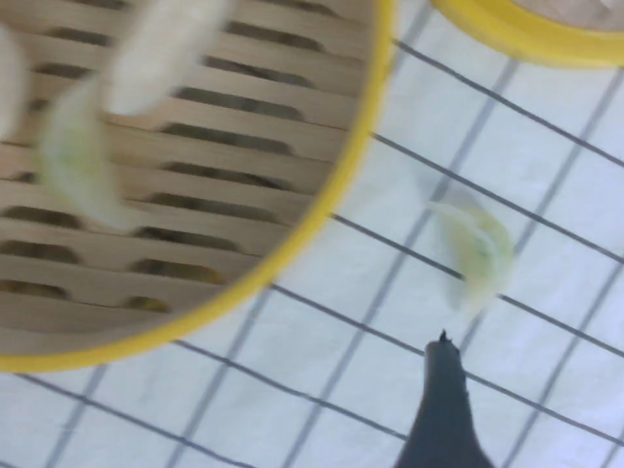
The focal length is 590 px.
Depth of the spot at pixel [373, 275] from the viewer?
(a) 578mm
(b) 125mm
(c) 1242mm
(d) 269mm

d

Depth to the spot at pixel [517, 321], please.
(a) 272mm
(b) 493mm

a

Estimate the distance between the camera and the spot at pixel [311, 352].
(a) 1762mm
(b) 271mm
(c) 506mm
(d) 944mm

b

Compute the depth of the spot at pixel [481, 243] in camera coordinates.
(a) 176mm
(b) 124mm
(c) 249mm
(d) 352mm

c

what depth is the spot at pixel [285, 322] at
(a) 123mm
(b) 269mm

b

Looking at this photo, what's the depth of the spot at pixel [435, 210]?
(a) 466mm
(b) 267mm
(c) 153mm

b

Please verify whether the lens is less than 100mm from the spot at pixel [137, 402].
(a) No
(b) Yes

a

